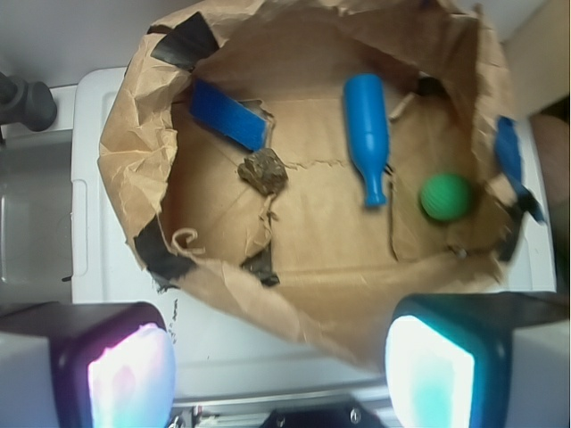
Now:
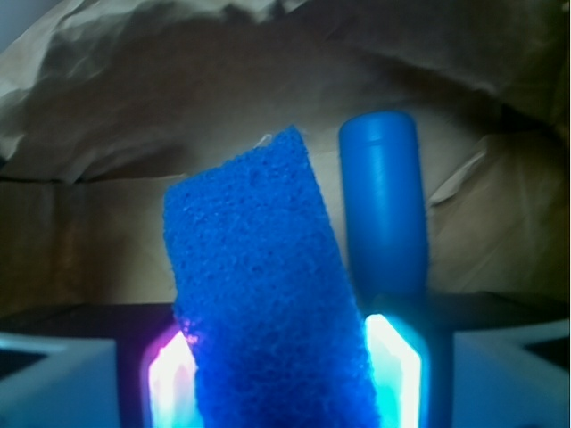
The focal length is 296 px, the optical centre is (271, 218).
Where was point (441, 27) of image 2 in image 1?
[398, 34]
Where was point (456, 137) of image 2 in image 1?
[396, 97]
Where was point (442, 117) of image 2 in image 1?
[390, 86]
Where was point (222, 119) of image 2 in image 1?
[275, 73]
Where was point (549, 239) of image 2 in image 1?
[442, 147]
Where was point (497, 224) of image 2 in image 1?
[417, 139]
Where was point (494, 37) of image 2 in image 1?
[418, 39]
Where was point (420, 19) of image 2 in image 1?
[390, 29]
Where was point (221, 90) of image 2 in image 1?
[281, 55]
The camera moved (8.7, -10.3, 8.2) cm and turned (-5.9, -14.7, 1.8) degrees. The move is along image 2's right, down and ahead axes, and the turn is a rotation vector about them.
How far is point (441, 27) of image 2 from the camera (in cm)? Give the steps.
In image 1: (398, 34)
Lens distortion: too large to triangulate
Estimated depth: about 8.0 cm
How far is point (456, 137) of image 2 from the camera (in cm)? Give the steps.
In image 1: (396, 97)
Lens distortion: too large to triangulate
Estimated depth: about 13.1 cm
